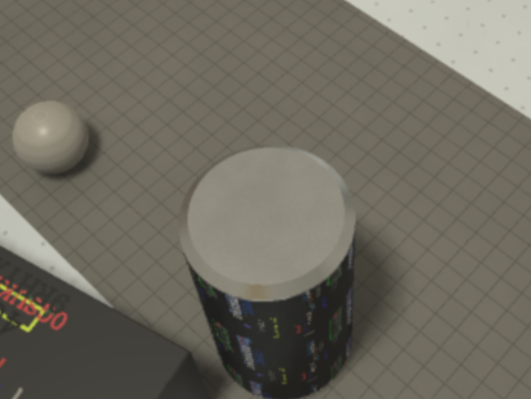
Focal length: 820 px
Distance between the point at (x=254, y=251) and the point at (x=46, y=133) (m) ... 0.19
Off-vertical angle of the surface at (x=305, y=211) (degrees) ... 90
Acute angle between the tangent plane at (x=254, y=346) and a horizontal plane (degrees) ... 90
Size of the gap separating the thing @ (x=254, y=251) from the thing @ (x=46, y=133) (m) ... 0.12
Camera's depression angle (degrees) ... 59
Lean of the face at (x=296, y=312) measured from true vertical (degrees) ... 0
